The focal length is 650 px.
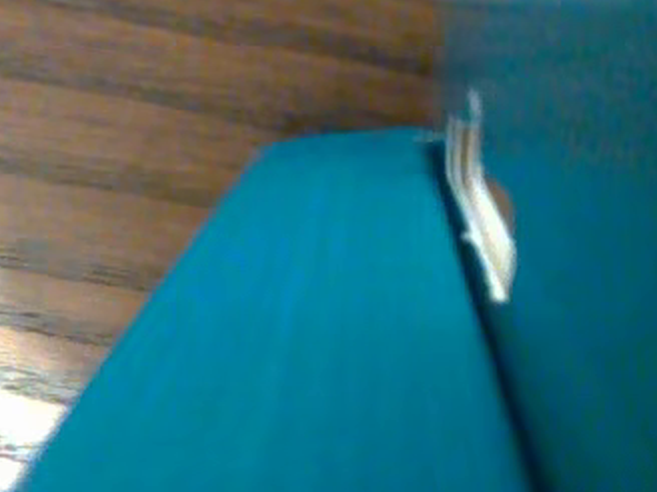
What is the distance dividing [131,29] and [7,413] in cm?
5.6

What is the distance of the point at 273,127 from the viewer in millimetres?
77

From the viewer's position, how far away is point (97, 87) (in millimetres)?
75

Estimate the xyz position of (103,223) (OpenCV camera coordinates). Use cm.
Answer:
(-2.8, -0.3, 8.1)

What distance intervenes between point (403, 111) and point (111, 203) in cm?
3.7

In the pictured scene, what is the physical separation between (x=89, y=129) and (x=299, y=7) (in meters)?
0.028

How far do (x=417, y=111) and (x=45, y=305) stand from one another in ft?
0.176

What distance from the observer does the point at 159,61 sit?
74mm

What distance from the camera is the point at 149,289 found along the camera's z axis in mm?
84

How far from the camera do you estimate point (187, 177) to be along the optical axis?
7.9 cm

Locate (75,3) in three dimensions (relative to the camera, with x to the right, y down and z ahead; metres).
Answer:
(-0.028, -0.027, 0.072)

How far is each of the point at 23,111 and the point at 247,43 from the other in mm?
28

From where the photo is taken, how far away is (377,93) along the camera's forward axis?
0.076 meters

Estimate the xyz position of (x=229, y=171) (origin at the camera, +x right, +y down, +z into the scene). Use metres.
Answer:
(-0.012, -0.009, 0.079)

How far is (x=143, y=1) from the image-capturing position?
7.2 cm

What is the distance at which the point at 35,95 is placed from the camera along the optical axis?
75mm

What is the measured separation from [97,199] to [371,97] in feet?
0.116

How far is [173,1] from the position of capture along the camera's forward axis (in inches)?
2.84
